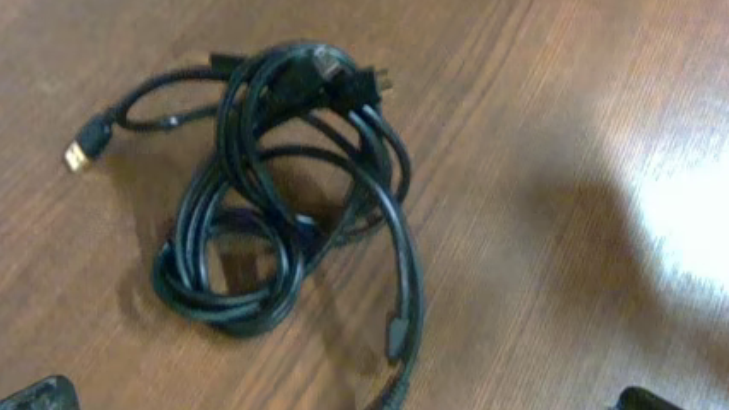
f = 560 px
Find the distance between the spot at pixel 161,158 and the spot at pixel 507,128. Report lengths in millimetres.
Around 197 millimetres
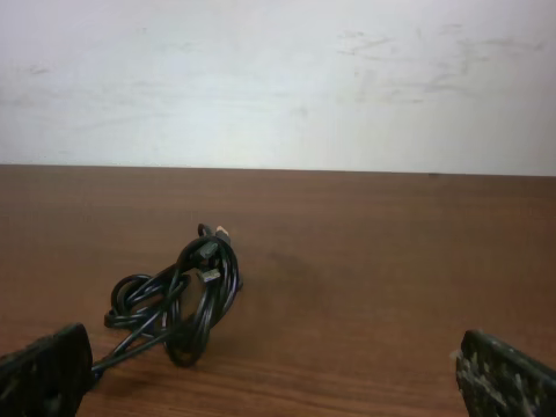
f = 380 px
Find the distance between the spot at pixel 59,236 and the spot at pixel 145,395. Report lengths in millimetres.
Around 297 millimetres
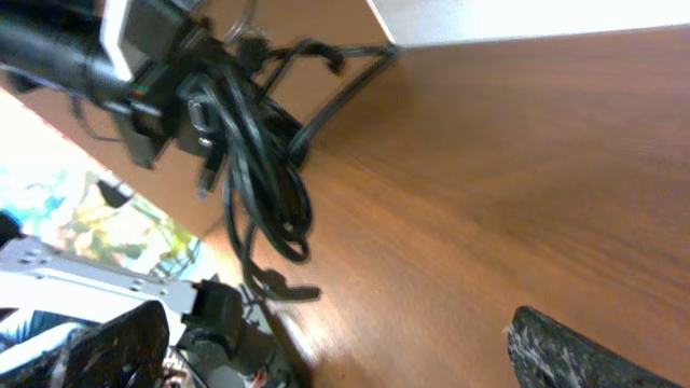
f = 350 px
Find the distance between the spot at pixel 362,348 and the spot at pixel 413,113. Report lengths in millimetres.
Around 514 millimetres
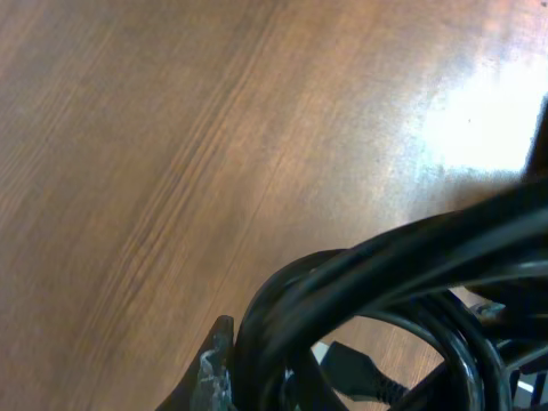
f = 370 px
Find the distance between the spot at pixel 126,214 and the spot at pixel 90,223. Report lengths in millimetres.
Around 38 millimetres
